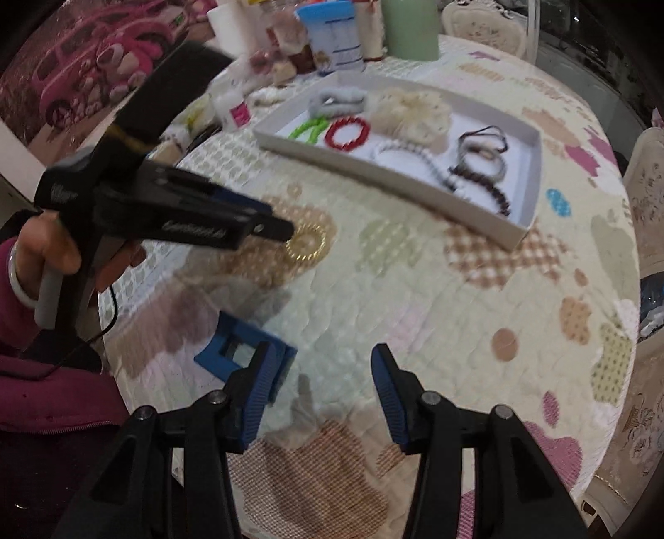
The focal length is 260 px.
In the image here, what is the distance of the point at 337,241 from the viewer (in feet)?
0.723

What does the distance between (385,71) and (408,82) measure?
14.4cm

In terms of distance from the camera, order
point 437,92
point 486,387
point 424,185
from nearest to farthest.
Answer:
point 486,387
point 424,185
point 437,92

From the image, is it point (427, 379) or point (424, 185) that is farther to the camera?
point (424, 185)

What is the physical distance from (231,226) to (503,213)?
227 mm

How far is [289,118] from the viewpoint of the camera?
31.9 centimetres

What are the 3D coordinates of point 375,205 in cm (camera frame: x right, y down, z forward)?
(5.3, -7.4, 22.8)

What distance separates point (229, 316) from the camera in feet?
0.610

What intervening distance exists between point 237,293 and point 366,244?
0.123m

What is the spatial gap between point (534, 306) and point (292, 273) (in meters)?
0.215

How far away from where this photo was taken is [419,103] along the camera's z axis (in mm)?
244

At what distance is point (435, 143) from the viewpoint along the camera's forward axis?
223mm

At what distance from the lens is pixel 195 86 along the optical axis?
0.258ft

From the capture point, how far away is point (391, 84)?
0.966ft

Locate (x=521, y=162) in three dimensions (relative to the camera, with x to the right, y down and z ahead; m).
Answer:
(0.247, -0.149, 0.211)

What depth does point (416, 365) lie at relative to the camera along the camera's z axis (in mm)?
166

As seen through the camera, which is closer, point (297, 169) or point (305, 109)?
point (297, 169)

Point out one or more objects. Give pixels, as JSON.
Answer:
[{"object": "blue-lidded tin", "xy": [332, 35]}, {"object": "green bottle", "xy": [411, 28]}]
